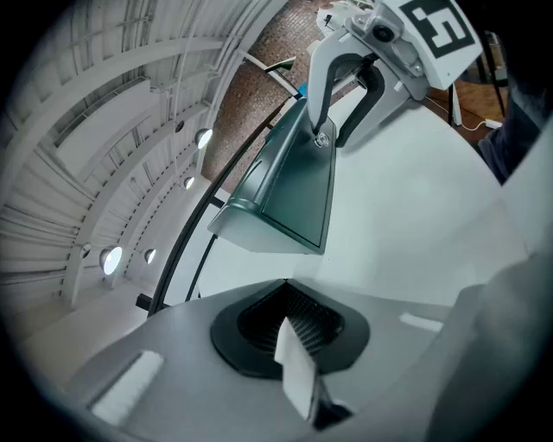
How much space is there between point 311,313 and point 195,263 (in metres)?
3.351

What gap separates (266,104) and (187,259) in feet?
11.904

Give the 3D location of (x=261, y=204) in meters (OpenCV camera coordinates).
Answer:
(-0.010, -0.010, 0.078)

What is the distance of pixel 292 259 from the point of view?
5.30 inches

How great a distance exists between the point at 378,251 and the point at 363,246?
12mm

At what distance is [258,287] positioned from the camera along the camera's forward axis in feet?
0.310

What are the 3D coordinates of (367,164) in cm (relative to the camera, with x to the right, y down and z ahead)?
(9.1, -5.7, 11.1)

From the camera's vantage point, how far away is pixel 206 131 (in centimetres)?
191.4

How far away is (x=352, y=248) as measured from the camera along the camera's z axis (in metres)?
0.088

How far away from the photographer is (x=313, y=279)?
0.101m

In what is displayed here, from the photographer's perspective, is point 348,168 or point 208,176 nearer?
point 348,168

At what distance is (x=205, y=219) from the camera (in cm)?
315.4

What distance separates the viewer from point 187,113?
1.711 m

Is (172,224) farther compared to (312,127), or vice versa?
(172,224)

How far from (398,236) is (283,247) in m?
0.091

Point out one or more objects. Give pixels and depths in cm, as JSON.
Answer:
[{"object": "box", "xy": [294, 193], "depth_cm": 9.8}]

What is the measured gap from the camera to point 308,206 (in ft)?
0.343

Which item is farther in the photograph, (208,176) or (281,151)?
(208,176)
